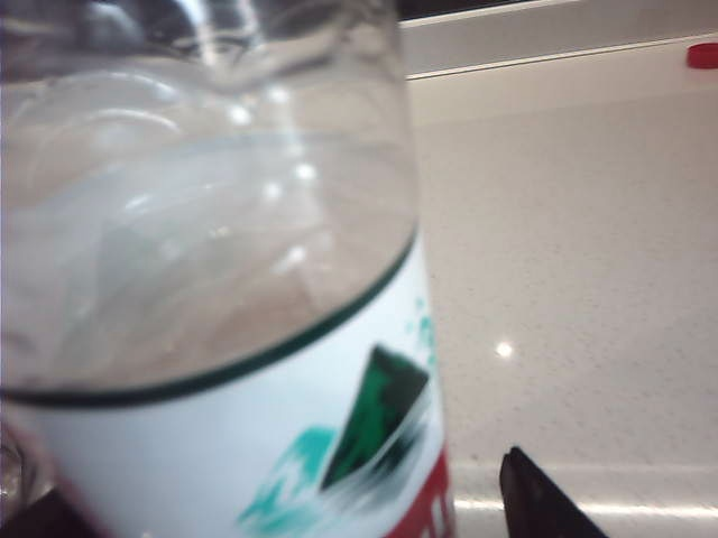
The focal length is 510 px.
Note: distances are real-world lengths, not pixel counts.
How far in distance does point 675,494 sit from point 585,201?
0.190m

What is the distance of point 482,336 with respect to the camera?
0.231 meters

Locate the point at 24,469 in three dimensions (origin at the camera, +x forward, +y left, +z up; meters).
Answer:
(0.191, 0.128, -0.076)

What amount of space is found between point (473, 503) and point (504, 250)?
149 millimetres

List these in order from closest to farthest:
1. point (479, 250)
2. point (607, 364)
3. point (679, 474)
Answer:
point (679, 474)
point (607, 364)
point (479, 250)

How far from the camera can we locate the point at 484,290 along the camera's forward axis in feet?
0.843

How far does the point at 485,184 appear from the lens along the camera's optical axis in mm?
349

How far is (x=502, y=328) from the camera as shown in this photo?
233mm

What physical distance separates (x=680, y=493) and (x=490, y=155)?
0.274 meters

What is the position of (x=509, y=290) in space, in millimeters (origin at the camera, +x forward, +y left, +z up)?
(254, -72, -12)

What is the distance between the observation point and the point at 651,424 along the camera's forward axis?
0.598ft

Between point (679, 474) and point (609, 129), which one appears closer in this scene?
point (679, 474)

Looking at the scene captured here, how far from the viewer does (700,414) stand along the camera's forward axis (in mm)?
182

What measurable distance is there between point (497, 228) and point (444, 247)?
0.035m

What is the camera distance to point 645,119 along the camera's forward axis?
39.2 centimetres

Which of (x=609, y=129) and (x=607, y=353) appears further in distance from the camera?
(x=609, y=129)

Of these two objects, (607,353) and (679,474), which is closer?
(679,474)

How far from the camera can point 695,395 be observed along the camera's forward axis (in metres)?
0.189

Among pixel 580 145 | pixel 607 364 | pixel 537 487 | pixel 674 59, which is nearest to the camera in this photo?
pixel 537 487

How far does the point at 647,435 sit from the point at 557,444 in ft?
0.102

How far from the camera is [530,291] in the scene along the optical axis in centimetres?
25.1

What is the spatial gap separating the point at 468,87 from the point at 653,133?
7.95 inches

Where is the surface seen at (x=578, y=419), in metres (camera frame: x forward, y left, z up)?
(0.189, -0.078, -0.056)
